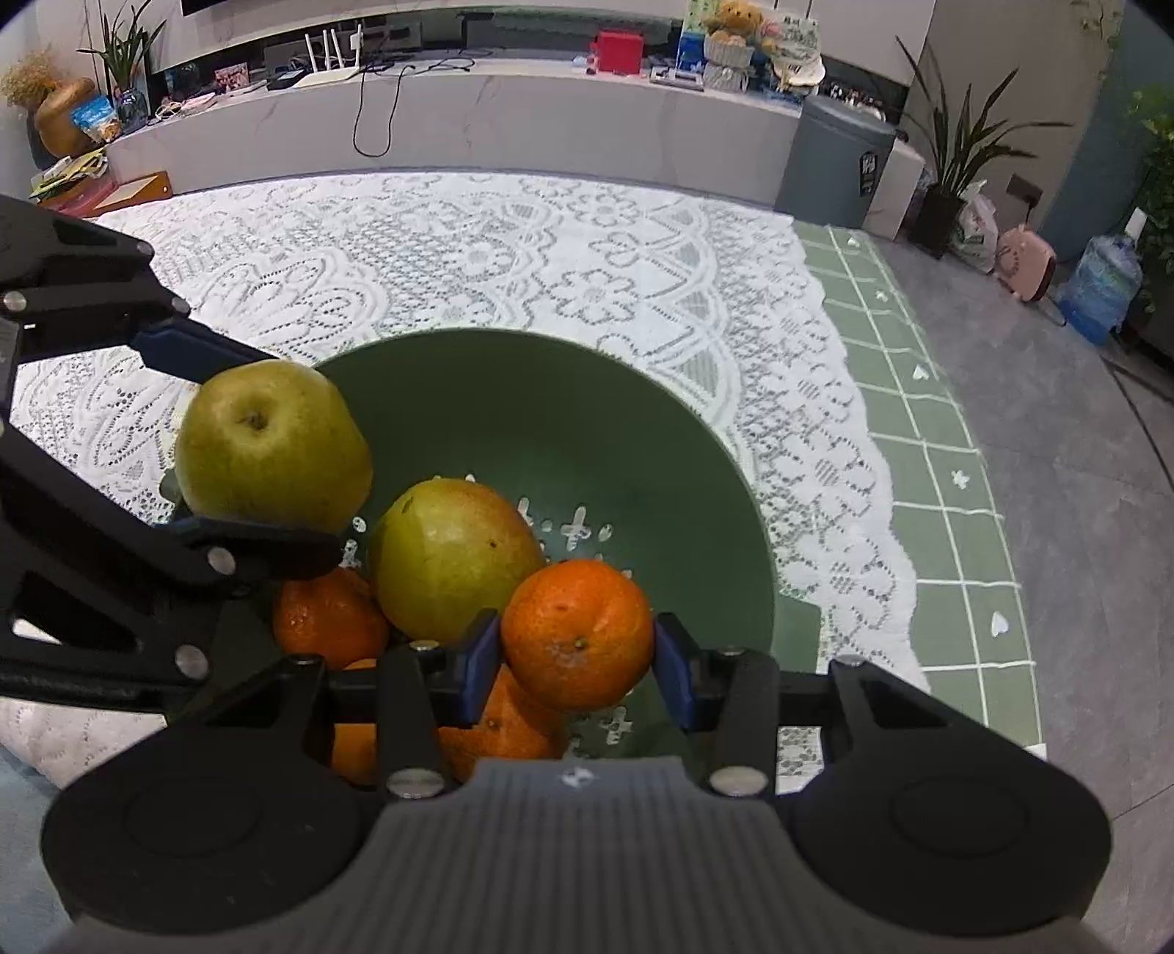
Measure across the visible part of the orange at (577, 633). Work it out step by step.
Actual size ≈ 3.8 cm
Opposite edges: (561, 563), (595, 709)
Apparent size = sqrt((595 - 561)^2 + (709 - 563)^2) = 150 px
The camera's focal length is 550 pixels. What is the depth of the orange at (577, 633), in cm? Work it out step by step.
Depth = focal length * actual size / apparent size = 550 * 3.8 / 150 = 13.9 cm
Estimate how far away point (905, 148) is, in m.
1.155
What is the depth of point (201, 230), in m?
0.419
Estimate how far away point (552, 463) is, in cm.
23.6
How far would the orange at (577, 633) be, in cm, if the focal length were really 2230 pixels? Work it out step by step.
Depth = focal length * actual size / apparent size = 2230 * 3.8 / 150 = 56.5 cm
